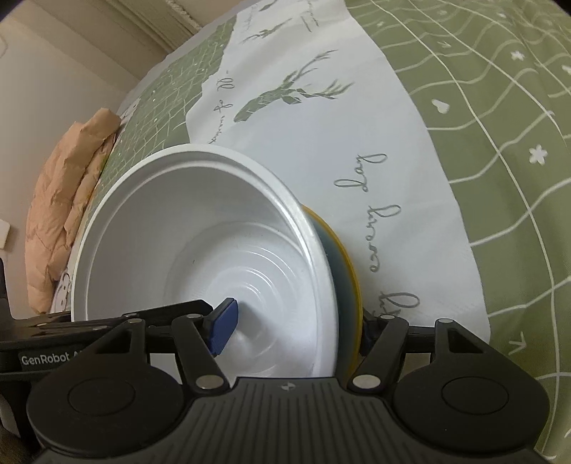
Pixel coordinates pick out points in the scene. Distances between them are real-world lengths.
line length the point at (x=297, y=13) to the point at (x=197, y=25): 177.2 cm
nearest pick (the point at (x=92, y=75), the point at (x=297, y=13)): the point at (x=297, y=13)
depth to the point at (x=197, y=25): 146.1 cm
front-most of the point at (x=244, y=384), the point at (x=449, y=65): the point at (x=244, y=384)
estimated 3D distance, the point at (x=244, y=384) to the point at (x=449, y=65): 28.7 cm
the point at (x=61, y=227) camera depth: 63.1 cm
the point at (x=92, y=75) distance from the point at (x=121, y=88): 25.5 cm
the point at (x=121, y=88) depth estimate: 131.4 cm
